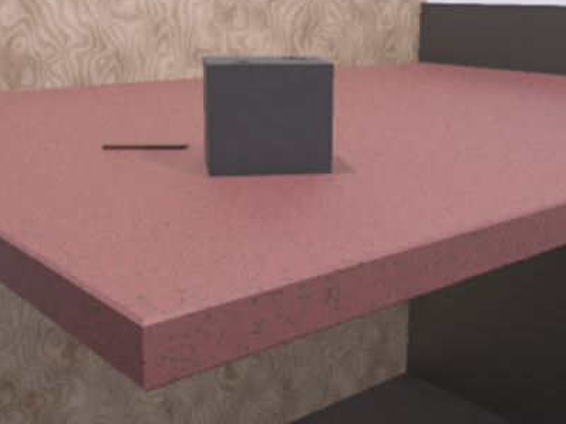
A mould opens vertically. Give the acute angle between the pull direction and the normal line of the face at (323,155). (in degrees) 90
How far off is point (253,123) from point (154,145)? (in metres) 0.13
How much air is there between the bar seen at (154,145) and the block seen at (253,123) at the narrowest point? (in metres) 0.04
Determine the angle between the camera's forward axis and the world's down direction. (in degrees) 74
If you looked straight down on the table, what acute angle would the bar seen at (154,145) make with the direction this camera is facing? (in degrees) 86
